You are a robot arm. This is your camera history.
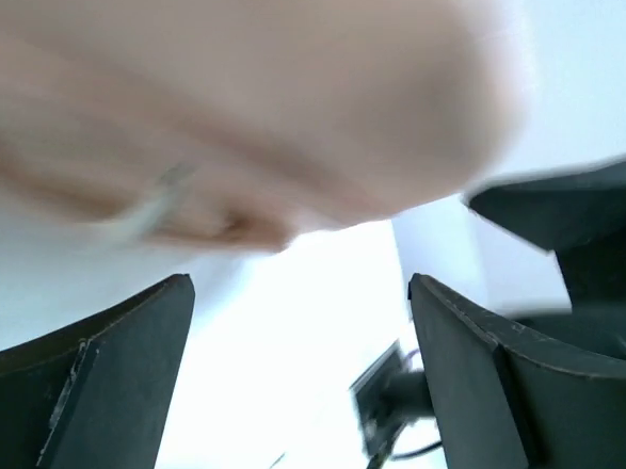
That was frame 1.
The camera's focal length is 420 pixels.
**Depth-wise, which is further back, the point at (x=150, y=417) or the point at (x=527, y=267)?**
The point at (x=527, y=267).

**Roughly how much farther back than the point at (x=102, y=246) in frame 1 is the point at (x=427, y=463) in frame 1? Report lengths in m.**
0.41 m.

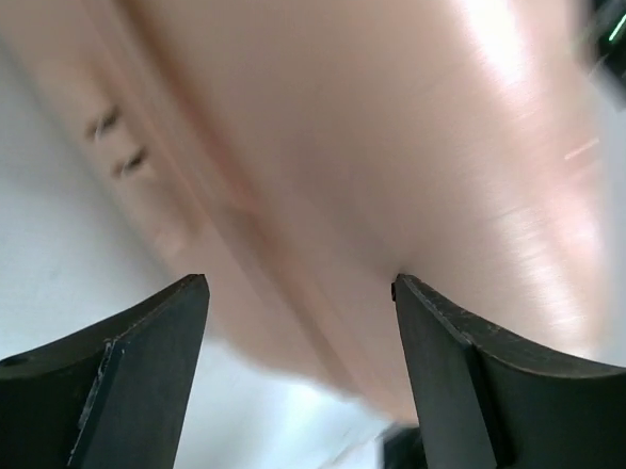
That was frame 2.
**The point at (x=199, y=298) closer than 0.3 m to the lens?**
Yep.

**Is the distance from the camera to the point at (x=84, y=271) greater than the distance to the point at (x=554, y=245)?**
Yep.

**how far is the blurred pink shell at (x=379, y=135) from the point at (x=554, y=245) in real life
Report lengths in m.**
0.07 m.

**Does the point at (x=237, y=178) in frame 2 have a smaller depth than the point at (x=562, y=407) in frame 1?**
Nope.

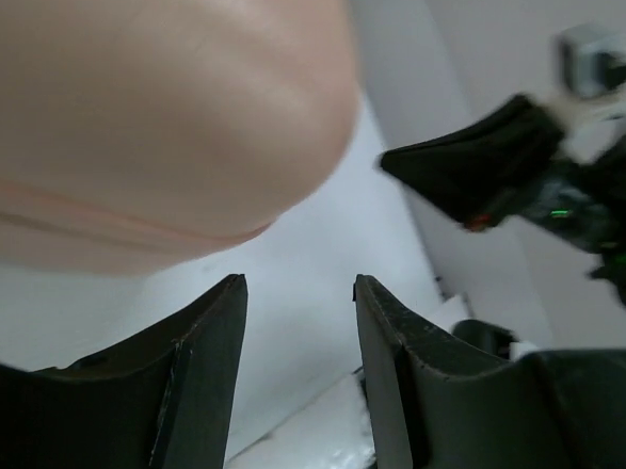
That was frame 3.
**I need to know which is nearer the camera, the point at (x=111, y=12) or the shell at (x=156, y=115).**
The point at (x=111, y=12).

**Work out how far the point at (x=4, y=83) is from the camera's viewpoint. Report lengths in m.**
0.13 m.

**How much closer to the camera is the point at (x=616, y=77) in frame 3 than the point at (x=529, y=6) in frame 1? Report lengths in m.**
0.48 m.

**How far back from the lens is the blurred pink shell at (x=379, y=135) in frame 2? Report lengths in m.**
0.12 m.

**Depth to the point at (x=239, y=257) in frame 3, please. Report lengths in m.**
0.45 m.

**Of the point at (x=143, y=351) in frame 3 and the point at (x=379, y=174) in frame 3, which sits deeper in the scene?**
The point at (x=379, y=174) in frame 3.

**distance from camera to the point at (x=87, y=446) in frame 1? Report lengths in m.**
0.08 m.

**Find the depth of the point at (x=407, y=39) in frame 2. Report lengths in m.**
0.11 m.

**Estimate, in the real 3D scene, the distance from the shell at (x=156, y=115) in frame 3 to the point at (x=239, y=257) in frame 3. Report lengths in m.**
0.30 m.

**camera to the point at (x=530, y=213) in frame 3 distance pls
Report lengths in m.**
0.32 m.

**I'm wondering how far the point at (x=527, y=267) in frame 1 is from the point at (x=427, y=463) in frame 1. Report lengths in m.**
0.39 m.

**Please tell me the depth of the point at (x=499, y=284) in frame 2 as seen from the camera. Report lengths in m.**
0.14 m.

